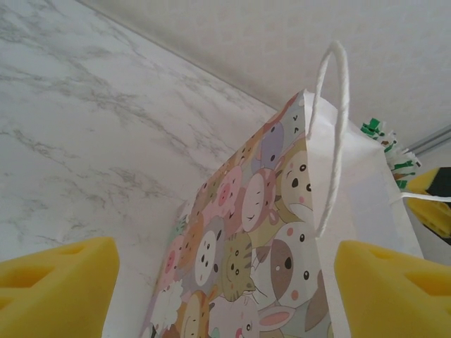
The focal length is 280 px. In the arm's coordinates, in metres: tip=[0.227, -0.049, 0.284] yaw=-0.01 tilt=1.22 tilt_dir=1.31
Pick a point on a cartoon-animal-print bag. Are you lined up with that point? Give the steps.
Cartoon-animal-print bag: pixel (246, 272)
Where the gripper would land if it went straight down: (77, 325)
Gap right in the picture ≈ 0.067 m
Gap up in the picture ≈ 0.022 m
Picture right, in the arm's axes = (cos(yaw), sin(yaw)) = (cos(-0.01), sin(-0.01)) = (1.000, -0.010)
Picture up, in the arm's axes = (-sin(yaw), cos(yaw)) = (0.010, 1.000)
Move = gap right * picture right + gap up * picture up = 0.067 * (1.000, -0.010) + 0.022 * (0.010, 1.000) = (0.067, 0.021) m
New position = tip + move = (0.227, -0.049) + (0.067, 0.021) = (0.294, -0.028) m
Length of the move = sqrt(0.067^2 + 0.021^2) = 0.070 m
Lined up (within 0.02 m)? 0.070 >= 0.02, so no
